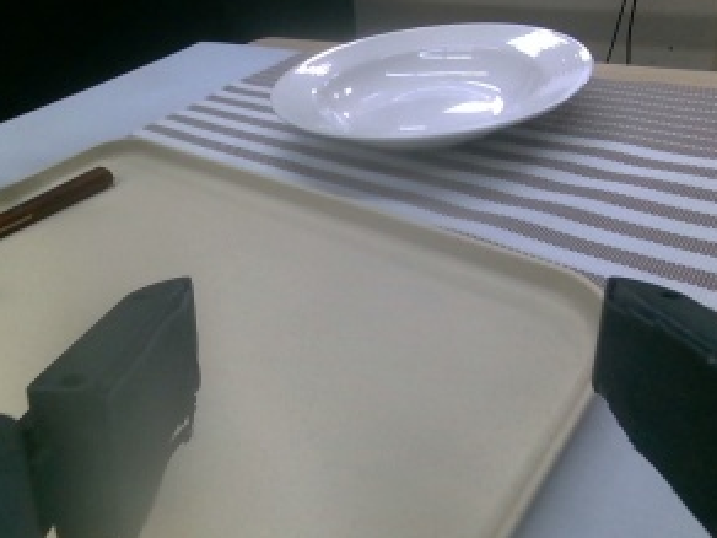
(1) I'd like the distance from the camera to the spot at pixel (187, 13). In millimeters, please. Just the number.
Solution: 929
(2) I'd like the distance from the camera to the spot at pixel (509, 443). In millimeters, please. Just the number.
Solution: 169
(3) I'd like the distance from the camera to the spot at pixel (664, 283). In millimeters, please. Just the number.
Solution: 220
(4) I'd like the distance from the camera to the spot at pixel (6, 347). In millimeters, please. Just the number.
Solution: 240
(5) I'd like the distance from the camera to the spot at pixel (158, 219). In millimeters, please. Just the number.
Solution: 313
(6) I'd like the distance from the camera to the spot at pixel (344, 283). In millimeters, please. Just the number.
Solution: 243
